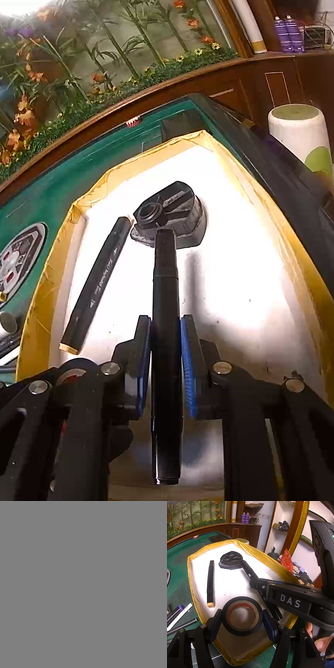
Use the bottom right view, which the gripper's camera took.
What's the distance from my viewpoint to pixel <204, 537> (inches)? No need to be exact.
15 inches

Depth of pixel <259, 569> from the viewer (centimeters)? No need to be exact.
21 centimeters

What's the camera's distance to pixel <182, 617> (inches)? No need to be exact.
4 inches

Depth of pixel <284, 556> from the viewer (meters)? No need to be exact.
0.82 meters

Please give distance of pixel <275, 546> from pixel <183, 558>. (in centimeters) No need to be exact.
132 centimeters

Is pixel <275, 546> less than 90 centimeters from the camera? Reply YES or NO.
NO

